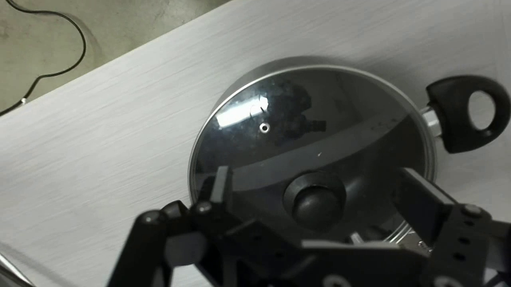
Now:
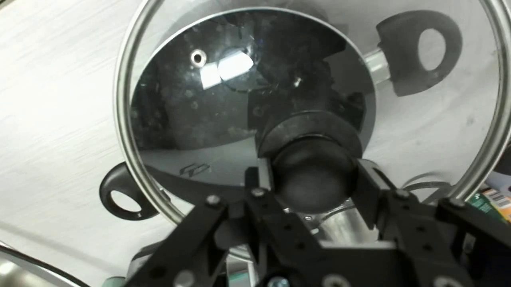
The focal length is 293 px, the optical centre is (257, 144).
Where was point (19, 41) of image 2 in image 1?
[110, 92]
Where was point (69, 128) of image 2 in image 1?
[132, 172]
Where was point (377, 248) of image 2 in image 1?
on the gripper
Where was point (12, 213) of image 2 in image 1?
[56, 258]
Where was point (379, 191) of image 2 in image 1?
on the gripper
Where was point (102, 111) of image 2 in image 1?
[166, 158]
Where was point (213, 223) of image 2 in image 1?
on the gripper
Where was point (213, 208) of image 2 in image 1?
on the gripper
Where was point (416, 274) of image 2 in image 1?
on the gripper
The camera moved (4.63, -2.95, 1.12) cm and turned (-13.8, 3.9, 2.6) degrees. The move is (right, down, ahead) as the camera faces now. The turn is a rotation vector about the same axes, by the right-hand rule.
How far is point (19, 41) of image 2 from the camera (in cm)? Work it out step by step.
Match in image 1: (110, 92)
Lens distortion: small
Corrected for the turn = (110, 92) rotated by (13.8, -3.9, -2.6) degrees = (67, 19)
Shift in x = 67 − 19 = 48 px
Pixels from centre = 67 − 257 = -190 px
Depth = (focal length × move right − pixels from centre × move ahead) ÷ shift = (293 × 4.63 − (-190) × 1.12) ÷ 48 = (1356.59 − (-212.8)) ÷ 48 = 1569.39 ÷ 48 = 32.7 cm
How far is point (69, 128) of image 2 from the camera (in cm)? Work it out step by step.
Match in image 1: (132, 172)
Lens distortion: small
Corrected for the turn = (132, 172) rotated by (13.8, -3.9, -2.6) degrees = (107, 107)
Shift in x = 107 − 69 = 38 px
Pixels from centre = 107 − 257 = -150 px
Depth = (focal length × move right − pixels from centre × move ahead) ÷ shift = (293 × 4.63 − (-150) × 1.12) ÷ 38 = (1356.59 − (-168)) ÷ 38 = 1524.59 ÷ 38 = 40.1 cm
